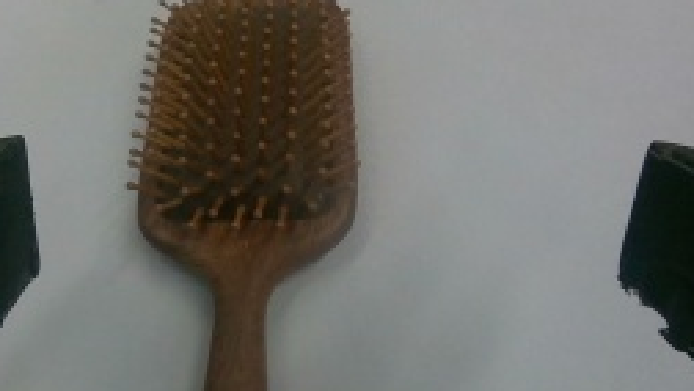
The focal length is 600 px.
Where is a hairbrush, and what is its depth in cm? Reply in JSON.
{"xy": [246, 158], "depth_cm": 21.5}
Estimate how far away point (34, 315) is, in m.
0.220
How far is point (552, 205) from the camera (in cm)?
22.6
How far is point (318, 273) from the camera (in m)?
0.220
